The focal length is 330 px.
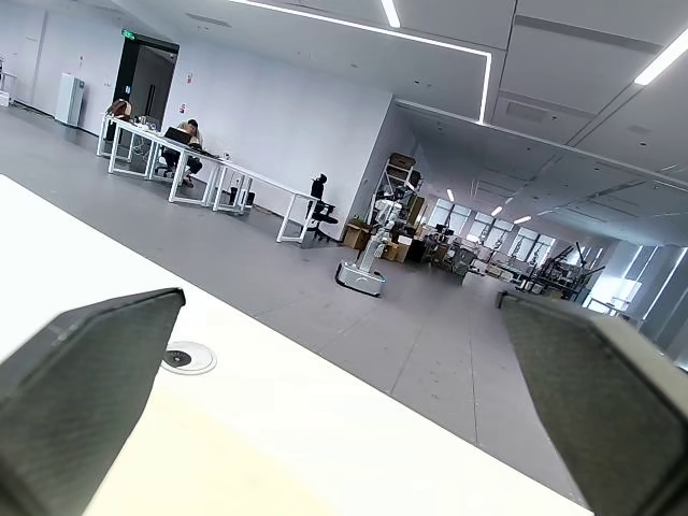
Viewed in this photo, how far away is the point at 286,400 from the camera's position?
0.35 m

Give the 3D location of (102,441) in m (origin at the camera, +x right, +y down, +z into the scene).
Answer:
(-0.047, 0.032, 0.063)

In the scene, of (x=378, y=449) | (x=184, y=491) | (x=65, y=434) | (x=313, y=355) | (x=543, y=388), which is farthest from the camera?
(x=313, y=355)

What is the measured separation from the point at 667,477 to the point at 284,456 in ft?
0.93

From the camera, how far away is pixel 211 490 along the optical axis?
0.23m

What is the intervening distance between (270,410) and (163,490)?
4.69 inches

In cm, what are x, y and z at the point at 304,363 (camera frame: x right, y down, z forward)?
(-4.9, 11.4, 42.4)

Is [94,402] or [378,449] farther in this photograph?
[378,449]

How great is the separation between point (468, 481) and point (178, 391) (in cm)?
30.2

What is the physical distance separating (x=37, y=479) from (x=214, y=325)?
1.333ft

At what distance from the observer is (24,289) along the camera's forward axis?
1.183 ft

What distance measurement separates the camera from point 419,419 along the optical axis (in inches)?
15.97

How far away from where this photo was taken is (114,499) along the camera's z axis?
0.20 meters

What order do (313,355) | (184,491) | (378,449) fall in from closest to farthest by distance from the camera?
(184,491)
(378,449)
(313,355)

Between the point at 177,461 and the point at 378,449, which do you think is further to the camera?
the point at 378,449

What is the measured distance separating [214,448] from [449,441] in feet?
0.89

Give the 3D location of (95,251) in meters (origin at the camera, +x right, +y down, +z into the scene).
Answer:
(-0.385, -0.040, 0.509)

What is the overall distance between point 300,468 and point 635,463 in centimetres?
27.4

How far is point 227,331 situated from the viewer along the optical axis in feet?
1.40

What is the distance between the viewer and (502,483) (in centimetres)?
35.3

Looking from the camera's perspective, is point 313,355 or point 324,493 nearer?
point 324,493

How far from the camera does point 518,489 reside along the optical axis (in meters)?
0.35

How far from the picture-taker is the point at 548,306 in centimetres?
7.3
